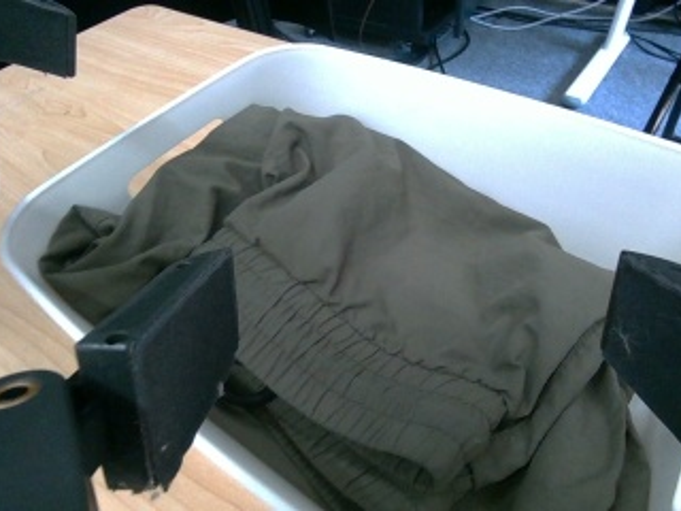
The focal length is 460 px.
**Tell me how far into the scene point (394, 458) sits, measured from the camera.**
Roughly 168mm from the viewpoint.

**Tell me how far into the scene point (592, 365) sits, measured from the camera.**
Roughly 173mm from the viewpoint.

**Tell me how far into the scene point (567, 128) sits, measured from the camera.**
Roughly 214mm from the viewpoint.

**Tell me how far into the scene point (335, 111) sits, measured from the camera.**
Roughly 297mm from the viewpoint.

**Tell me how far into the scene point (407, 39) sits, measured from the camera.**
Roughly 1614mm from the viewpoint.

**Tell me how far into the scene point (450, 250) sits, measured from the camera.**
Roughly 260mm from the viewpoint.

